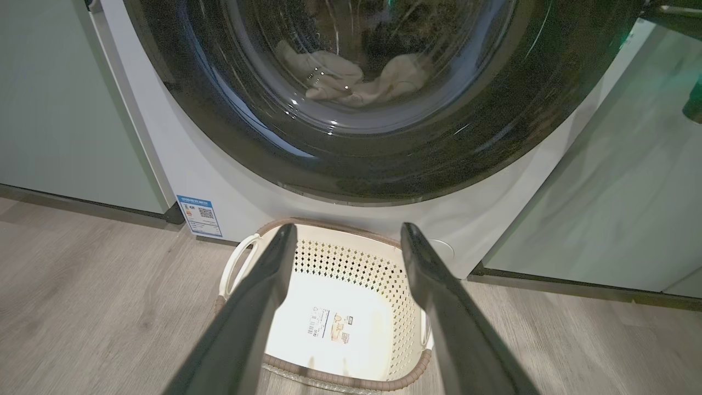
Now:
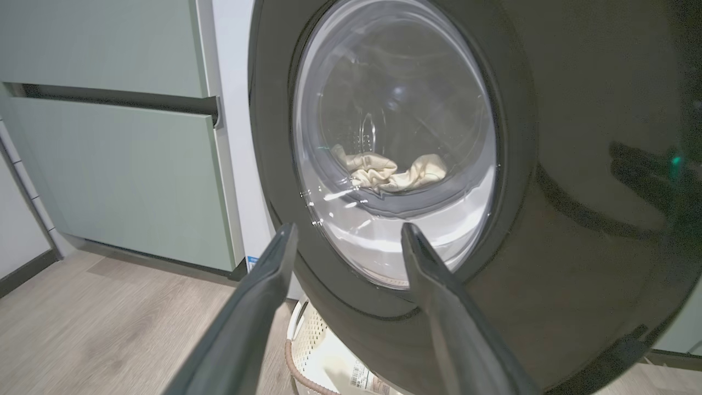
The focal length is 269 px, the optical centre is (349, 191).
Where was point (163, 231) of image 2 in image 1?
[66, 167]
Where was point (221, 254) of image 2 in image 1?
[147, 197]
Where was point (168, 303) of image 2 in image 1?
[94, 252]
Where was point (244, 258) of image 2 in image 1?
[175, 198]
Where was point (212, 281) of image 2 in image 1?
[147, 225]
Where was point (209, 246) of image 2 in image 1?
[127, 185]
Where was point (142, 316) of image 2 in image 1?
[62, 268]
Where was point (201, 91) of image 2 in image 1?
out of view
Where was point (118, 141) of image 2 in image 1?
out of view
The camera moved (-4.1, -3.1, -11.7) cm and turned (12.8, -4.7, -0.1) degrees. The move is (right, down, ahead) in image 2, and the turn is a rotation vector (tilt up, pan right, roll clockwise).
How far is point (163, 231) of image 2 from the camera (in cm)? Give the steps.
Match in image 1: (66, 167)
Lens distortion: too large to triangulate
Estimated depth ≈ 61.8 cm
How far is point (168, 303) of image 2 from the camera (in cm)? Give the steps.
Match in image 1: (94, 252)
Lens distortion: too large to triangulate
Estimated depth ≈ 67.0 cm
